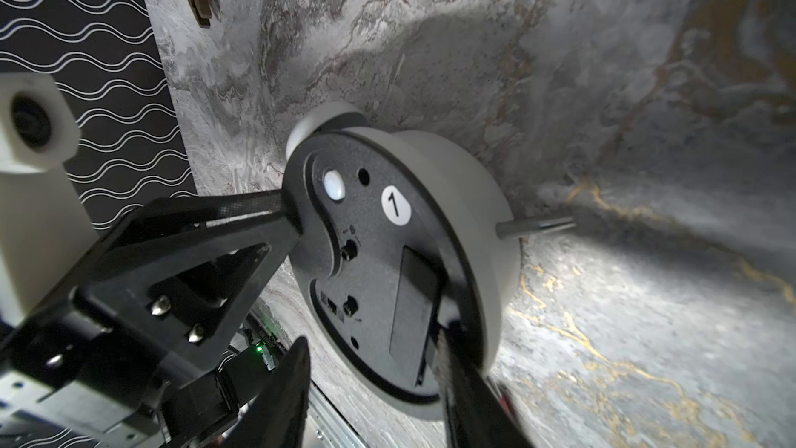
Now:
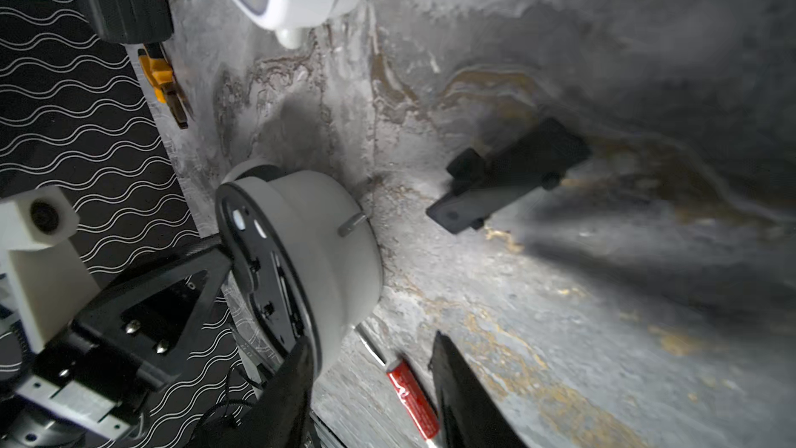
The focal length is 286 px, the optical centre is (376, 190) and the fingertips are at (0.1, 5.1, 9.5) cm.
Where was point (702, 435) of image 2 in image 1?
out of view
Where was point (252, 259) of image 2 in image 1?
[339, 239]
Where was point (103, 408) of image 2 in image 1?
[114, 415]
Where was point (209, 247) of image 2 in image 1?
[269, 210]
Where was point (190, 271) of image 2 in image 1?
[246, 242]
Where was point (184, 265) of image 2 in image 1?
[239, 233]
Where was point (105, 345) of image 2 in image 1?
[120, 329]
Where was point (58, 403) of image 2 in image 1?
[48, 408]
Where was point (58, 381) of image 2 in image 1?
[52, 380]
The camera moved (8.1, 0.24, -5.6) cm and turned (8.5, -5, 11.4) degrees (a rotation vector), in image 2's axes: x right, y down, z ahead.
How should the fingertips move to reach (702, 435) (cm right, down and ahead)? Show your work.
Match in image 1: out of view, so can't triangulate
Depth ≈ 8.3 cm
Right of the camera ≈ 9.5 cm
Down from the camera ≈ 6.6 cm
From the fingertips = (right, down, depth) - fingertips = (9.5, 6.6, 8.3) - (0.1, 5.1, 9.5) = (9.4, 1.5, -1.2) cm
If I closed now, would that point be between the fingertips? no
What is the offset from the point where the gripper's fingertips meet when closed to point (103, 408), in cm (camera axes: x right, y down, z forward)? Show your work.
Match in image 1: (114, 415)
Lens distortion: small
Without the rotation = (114, 415) rotated by (-8.5, 5, -11.4) degrees = (178, 525)
Shift in y = 525 - 408 = 117 px
Pixels from centre = 525 - 190 = 335 px
Depth = (focal length * move down - pixels from centre * move ahead) / shift = (286 * 0.24 - 335 * (-5.6)) / 117 = (68.64 - (-1876)) / 117 = 1944.64 / 117 = 16.6 cm
Right of the camera ≈ -15.8 cm
Down from the camera ≈ 11.8 cm
From the fingertips = (right, down, depth) - fingertips = (-15.8, 11.8, 16.6) - (0.1, 5.1, 9.5) = (-15.9, 6.7, 7.1) cm
If I closed now, would that point be between the fingertips? no
